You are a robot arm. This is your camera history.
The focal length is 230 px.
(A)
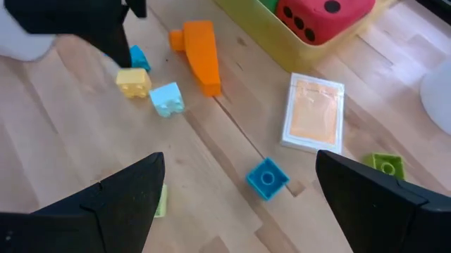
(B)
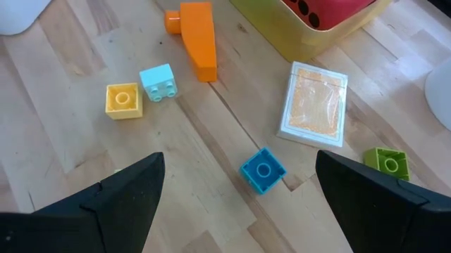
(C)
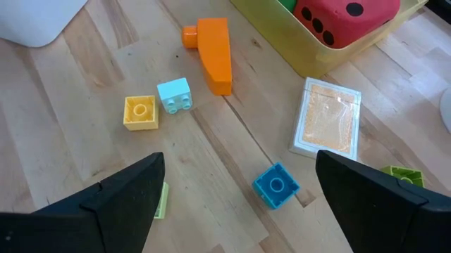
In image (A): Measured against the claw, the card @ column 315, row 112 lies right.
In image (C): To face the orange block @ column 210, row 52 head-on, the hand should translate 3 cm left and 4 cm up.
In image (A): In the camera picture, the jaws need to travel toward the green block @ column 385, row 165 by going down.
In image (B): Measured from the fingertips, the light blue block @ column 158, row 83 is 16 cm away.
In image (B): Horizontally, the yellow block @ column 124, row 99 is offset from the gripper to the left.
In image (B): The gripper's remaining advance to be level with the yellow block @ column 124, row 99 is 14 cm.
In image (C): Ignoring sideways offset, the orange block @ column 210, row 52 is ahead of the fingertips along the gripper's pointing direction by 18 cm.
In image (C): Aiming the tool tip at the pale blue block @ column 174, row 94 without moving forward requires 6 cm left and 0 cm up.
